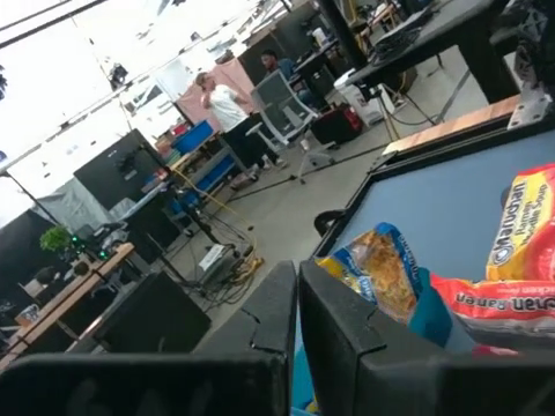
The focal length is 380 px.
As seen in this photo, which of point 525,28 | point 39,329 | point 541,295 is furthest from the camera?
point 39,329

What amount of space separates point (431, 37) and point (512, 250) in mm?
858

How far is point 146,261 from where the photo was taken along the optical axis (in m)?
2.949

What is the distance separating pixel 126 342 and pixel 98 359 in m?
2.678

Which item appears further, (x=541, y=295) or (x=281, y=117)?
(x=281, y=117)

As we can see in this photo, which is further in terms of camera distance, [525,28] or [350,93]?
[350,93]

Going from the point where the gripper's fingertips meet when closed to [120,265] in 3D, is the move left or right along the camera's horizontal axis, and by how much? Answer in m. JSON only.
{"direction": "left", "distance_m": 1.265}

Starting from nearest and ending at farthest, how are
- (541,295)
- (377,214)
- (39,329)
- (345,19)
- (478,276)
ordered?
(541,295)
(478,276)
(377,214)
(345,19)
(39,329)

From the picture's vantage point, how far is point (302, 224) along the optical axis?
3241mm

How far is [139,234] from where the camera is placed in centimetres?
344.1

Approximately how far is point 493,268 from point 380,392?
0.312m

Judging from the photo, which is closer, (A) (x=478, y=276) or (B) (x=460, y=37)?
(A) (x=478, y=276)

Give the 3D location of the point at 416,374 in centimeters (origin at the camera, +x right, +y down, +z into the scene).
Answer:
(1.5, 1.8, 4.1)

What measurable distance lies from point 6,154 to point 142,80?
1900 mm

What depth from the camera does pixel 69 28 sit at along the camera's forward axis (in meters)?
4.451

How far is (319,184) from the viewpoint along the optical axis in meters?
3.771

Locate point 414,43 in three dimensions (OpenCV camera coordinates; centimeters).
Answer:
(37.4, -45.1, 103.9)

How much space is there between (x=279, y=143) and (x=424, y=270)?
3.674 m

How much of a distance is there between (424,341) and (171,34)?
227.38 inches

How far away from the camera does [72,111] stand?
4402mm

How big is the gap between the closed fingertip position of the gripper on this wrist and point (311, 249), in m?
2.684

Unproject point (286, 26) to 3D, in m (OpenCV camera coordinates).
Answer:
(0.097, -2.129, 4.388)

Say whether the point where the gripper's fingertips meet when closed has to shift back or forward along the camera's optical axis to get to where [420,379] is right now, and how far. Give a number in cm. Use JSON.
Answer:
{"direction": "back", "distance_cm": 6.9}

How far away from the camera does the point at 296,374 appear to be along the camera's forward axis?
411 mm

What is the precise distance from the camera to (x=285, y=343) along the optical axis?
61mm

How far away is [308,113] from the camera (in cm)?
396.7

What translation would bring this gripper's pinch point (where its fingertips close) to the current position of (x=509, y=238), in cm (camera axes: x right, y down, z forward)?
(18.8, 0.6, 20.9)
